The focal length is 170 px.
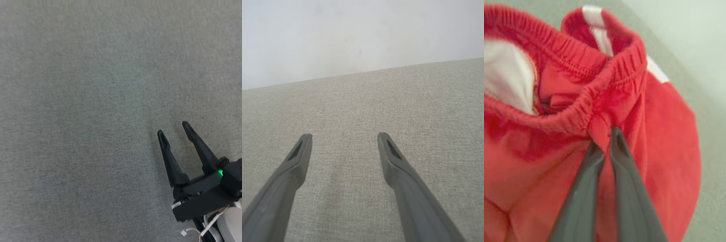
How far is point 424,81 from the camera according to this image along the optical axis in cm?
24.7

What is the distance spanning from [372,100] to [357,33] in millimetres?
320

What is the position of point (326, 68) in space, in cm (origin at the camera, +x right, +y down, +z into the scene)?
(-11.8, -16.7, 53.0)

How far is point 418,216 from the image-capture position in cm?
5.9

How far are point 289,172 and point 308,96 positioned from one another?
0.710ft

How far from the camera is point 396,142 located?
0.16 meters

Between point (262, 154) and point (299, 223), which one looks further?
point (262, 154)

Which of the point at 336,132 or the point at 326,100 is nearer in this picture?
the point at 336,132

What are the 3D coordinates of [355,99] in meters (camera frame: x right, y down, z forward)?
(-0.010, -0.030, 0.235)

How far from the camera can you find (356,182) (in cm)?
13.0

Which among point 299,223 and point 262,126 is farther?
point 262,126

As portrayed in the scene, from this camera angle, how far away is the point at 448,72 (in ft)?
0.86

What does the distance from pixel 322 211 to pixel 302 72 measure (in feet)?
1.71

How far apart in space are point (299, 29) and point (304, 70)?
4.70 inches

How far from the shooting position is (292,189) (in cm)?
7.3

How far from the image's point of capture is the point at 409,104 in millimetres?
203

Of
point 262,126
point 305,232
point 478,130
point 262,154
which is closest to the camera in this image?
point 305,232

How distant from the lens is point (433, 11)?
414 millimetres

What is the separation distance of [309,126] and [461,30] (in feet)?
1.46

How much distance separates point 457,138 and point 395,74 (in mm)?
175

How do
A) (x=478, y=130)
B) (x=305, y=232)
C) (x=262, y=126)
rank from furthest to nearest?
(x=262, y=126), (x=478, y=130), (x=305, y=232)

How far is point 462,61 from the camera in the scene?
29.8 centimetres

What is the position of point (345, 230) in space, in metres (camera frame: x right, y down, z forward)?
(-0.011, 0.074, 0.105)
